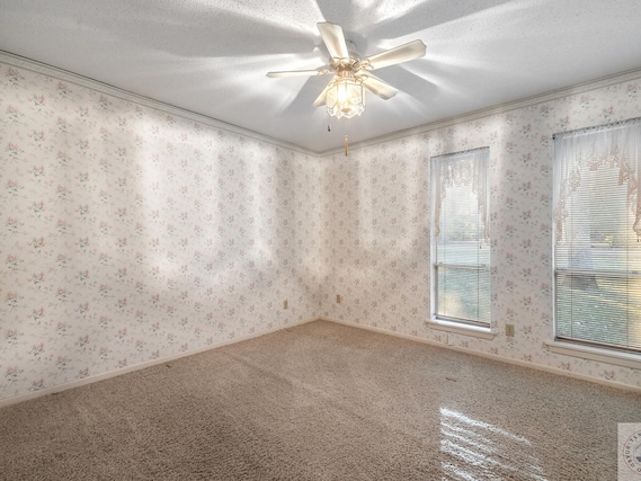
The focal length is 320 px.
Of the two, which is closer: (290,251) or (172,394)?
(172,394)

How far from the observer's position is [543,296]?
2.86 metres

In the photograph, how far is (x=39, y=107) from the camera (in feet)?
7.89

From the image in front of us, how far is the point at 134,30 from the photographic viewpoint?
2.00 meters

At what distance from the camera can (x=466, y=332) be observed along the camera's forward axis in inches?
130

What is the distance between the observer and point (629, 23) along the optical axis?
190 centimetres

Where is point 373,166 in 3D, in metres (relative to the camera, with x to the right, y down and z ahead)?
(0.68, -0.95, 4.07)

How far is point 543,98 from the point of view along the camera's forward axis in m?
2.83

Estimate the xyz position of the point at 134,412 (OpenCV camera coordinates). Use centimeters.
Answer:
(-129, 119, 221)

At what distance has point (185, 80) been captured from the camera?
2608 mm

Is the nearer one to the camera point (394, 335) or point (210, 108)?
point (210, 108)

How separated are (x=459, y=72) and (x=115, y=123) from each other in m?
2.89

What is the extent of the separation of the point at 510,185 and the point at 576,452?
2158mm

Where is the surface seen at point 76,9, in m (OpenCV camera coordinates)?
(-1.39, -1.31, 1.82)

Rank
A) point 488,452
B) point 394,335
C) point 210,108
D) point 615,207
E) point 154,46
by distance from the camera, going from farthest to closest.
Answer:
point 394,335, point 210,108, point 615,207, point 154,46, point 488,452

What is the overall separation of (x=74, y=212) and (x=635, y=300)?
4521 millimetres

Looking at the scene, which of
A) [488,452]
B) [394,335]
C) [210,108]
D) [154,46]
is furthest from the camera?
[394,335]

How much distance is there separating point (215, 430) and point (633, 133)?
3757 millimetres

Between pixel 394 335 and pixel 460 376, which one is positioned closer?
pixel 460 376

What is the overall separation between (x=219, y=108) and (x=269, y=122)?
22.2 inches

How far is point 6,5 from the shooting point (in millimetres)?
1797

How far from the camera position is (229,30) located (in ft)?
6.52

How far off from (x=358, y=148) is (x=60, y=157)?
10.2ft
